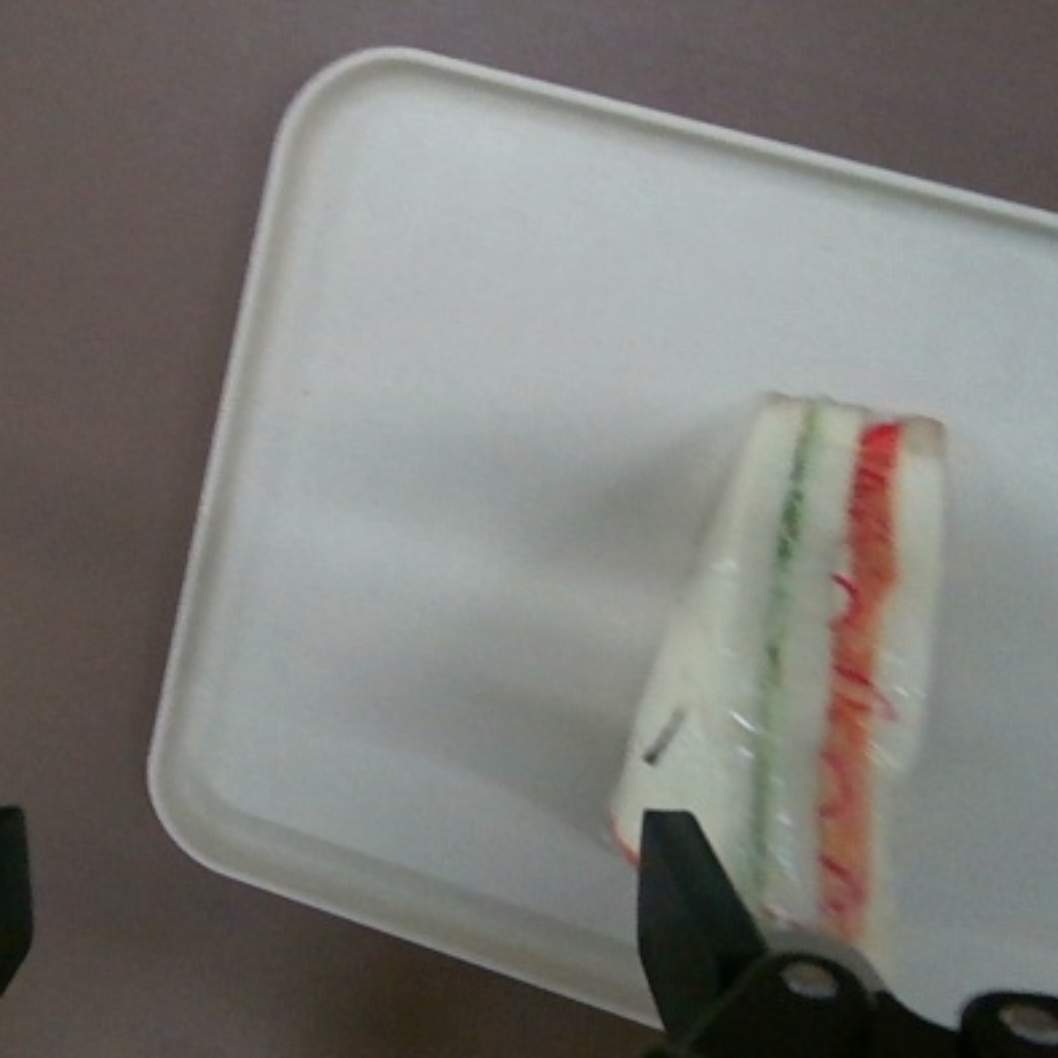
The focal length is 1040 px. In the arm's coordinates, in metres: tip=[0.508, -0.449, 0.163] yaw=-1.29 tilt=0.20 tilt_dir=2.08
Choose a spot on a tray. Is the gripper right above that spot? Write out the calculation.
Tray: pixel (437, 368)
Where the gripper would land: (479, 551)
Error right in the picture ≈ -0.012 m
Error up in the picture ≈ 0.056 m
Picture right, in the arm's axes = (cos(yaw), sin(yaw)) = (cos(-1.29), sin(-1.29)) = (0.277, -0.961)
Picture up, in the arm's axes = (-sin(yaw), cos(yaw)) = (0.961, 0.277)
Move = error right × picture right + error up × picture up = -0.012 × (0.277, -0.961) + 0.056 × (0.961, 0.277) = (0.050, 0.027) m
Target = tip + move = (0.508, -0.449) + (0.050, 0.027) = (0.558, -0.422) m
Length of the move = √(0.050² + 0.027²) = 0.057 m
Lined up (within 0.02 m)? 0.057 ≥ 0.02, so no
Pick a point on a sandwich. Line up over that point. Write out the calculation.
Sandwich: pixel (799, 641)
Where the gripper would land: (479, 551)
Error right in the picture ≈ 0.083 m
Error up in the picture ≈ 0.000 m
Picture right, in the arm's axes = (cos(yaw), sin(yaw)) = (cos(-1.29), sin(-1.29)) = (0.277, -0.961)
Picture up, in the arm's axes = (-sin(yaw), cos(yaw)) = (0.961, 0.277)
Move = error right × picture right + error up × picture up = 0.083 × (0.277, -0.961) + 0.000 × (0.961, 0.277) = (0.023, -0.080) m
Target = tip + move = (0.508, -0.449) + (0.023, -0.080) = (0.531, -0.529) m
Length of the move = √(0.023² + (-0.080)²) = 0.083 m
Lined up before the move (within 0.02 m)? 0.083 ≥ 0.02, so no
